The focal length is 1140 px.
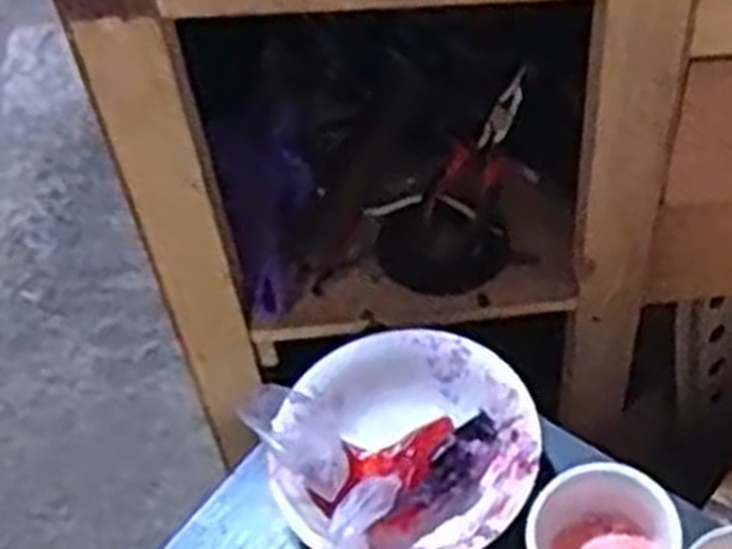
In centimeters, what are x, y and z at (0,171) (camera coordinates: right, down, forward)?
(-51.6, -15.4, 181.7)

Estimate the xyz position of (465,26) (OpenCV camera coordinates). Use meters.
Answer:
(0.071, -0.175, 0.806)

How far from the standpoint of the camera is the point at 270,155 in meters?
0.82

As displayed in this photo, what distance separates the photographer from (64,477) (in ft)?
4.94

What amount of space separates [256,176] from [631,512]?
34.6 cm

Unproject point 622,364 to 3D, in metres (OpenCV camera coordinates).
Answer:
(0.203, 0.072, 0.893)

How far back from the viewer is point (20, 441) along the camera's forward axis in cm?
156.8

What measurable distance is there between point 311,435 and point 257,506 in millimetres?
71

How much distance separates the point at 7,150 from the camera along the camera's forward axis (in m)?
1.85

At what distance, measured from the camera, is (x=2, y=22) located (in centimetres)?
202.9

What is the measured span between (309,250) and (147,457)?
27.65 inches

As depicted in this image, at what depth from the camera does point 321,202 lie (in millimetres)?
869

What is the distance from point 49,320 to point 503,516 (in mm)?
1120

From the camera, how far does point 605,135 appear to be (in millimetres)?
713

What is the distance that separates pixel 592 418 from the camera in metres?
0.91

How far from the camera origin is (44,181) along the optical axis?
181.0 centimetres

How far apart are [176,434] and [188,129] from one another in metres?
0.86
